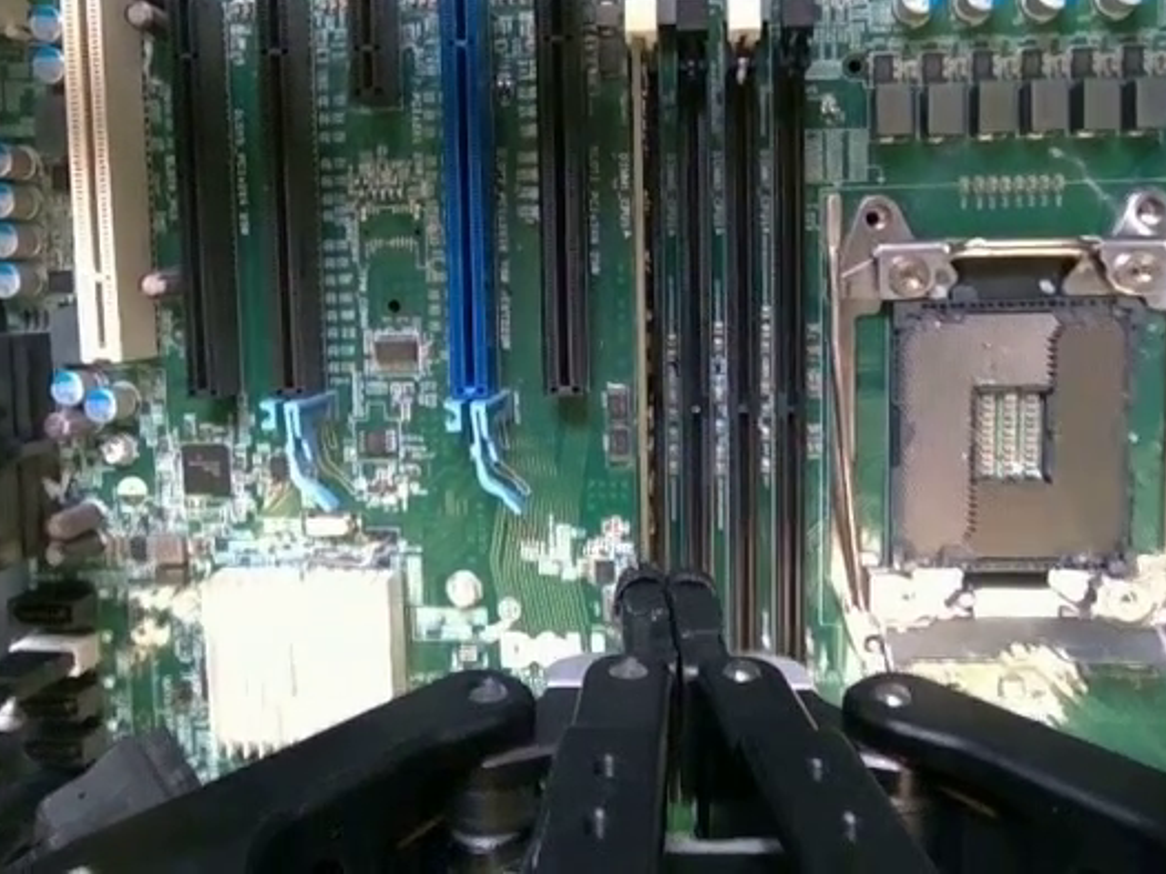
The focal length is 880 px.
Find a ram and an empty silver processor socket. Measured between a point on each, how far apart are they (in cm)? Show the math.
Ram: pixel (657, 285), depth ≈ 19.1 cm
Empty silver processor socket: pixel (1007, 420), depth ≈ 18.7 cm
Difference across the image ≈ 8.1 cm
Depth difference = 19.1 − 18.7 = 0.4 cm
Distance = √(difference across the image² + depth difference²) = √(8.1² + 0.4²) = 8.1 cm
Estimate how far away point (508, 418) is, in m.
0.198
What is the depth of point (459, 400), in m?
0.186
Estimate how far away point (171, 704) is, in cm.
21.1
